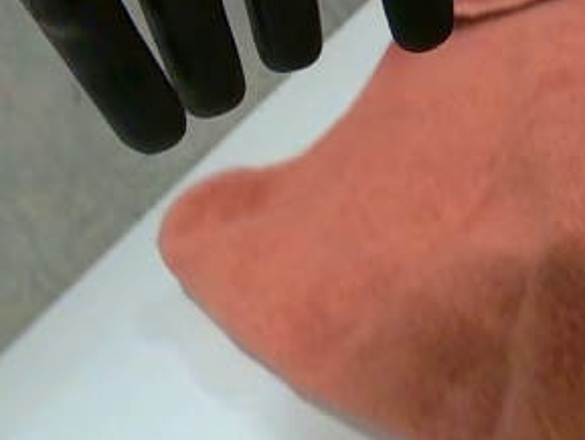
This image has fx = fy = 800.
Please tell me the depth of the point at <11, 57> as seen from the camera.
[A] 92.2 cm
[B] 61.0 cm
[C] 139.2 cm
B

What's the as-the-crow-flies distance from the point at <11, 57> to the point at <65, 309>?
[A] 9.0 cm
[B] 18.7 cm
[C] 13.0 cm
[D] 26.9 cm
B

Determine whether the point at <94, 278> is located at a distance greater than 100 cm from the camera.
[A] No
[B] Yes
A

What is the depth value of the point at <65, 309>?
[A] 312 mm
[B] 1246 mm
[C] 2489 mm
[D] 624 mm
D

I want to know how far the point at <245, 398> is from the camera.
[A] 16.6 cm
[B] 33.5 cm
B

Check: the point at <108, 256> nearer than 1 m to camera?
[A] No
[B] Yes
B

